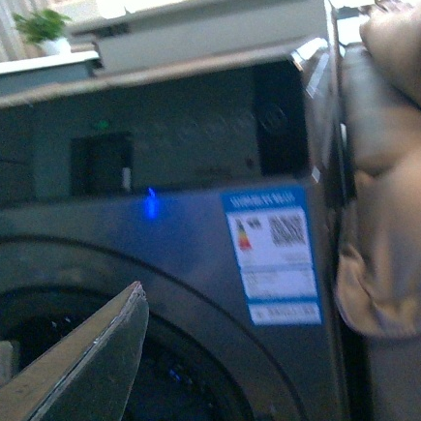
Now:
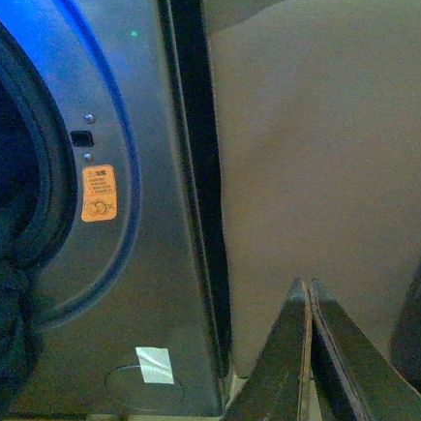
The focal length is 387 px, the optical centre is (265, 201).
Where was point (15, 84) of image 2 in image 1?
[217, 389]
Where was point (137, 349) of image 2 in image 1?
out of view
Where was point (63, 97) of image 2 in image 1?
[254, 399]
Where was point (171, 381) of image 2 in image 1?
out of view
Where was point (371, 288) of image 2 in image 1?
out of view
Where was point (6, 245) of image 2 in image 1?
out of view
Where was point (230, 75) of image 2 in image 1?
[390, 382]
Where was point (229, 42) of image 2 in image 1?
[390, 361]
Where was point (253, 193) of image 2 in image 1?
out of view
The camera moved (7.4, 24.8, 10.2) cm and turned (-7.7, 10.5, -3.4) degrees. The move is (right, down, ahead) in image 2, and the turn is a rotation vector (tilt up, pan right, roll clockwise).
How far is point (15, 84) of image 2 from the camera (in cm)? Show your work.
Same point in image 1: (217, 389)
Lens distortion: small
Corrected for the turn = (217, 389) rotated by (7.7, -10.5, 3.4) degrees = (137, 329)
Disparity in y = 329 − 84 = 245 px
Pixels from centre = 329 − 201 = 128 px
Depth = (focal length × move down − pixels from centre × move ahead) / disparity = (387 × 24.8 − 128 × 10.2) / 245 = (9597.6 − 1305.6) / 245 = 8292 / 245 = 33.8 cm
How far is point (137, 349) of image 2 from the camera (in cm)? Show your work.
Same point in image 1: out of view, so can't triangulate
Depth by eye ≈ 49.6 cm
